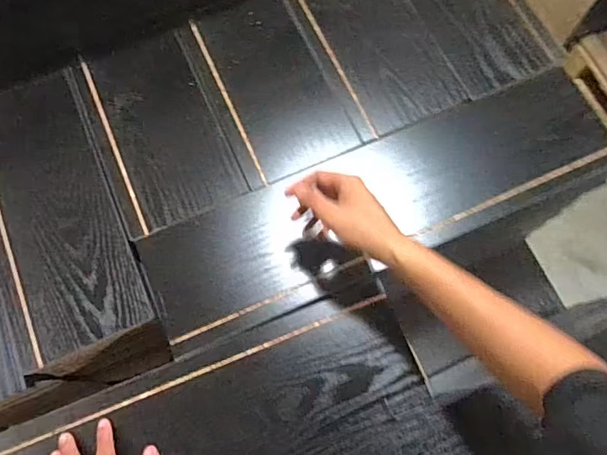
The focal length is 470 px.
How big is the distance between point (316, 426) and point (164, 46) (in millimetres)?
604

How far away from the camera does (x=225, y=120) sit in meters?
0.70

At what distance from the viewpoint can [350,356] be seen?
0.60m

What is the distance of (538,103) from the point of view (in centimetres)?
68.0

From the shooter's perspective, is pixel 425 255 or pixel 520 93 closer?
pixel 425 255

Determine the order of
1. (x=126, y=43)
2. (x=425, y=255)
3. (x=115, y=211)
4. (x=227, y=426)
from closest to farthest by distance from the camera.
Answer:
(x=425, y=255) < (x=227, y=426) < (x=115, y=211) < (x=126, y=43)

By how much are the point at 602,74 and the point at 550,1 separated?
0.27 m

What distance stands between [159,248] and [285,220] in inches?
7.00

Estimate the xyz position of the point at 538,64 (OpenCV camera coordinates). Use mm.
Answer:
(354, -246, 696)

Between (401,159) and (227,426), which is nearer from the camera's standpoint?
(227,426)

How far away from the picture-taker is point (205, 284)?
0.64 metres

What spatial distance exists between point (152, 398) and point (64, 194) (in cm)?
30.9

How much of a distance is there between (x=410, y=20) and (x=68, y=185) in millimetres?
567

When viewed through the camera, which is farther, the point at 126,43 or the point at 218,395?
the point at 126,43

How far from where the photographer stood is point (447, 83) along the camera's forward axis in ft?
2.29

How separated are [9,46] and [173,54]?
22.7 centimetres

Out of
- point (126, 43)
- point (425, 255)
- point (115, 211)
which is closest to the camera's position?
point (425, 255)

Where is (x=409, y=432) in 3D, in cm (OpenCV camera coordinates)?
(13.1, 25.4, 57.6)

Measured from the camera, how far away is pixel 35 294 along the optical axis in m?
0.63

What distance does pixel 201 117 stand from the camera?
0.70m

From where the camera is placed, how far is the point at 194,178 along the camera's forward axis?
26.77 inches

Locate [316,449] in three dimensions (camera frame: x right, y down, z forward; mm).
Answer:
(17, 275, 582)

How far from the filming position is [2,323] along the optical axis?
2.060ft
